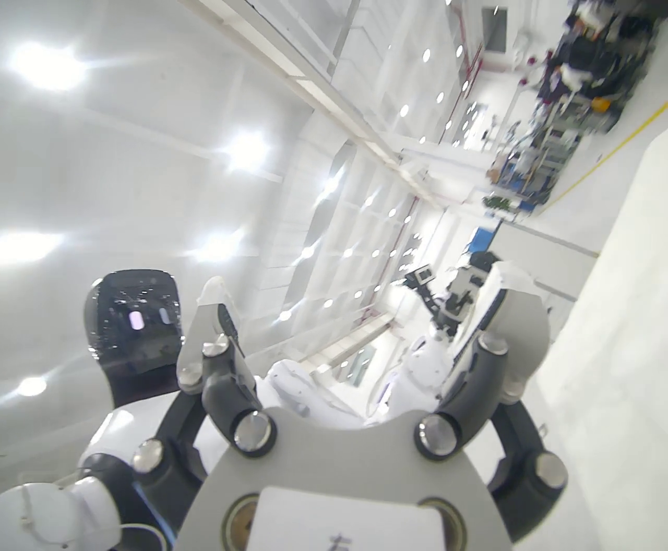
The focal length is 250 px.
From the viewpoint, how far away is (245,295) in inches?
180.10

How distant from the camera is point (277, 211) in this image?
427.3 cm

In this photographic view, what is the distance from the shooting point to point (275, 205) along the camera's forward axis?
4270 mm
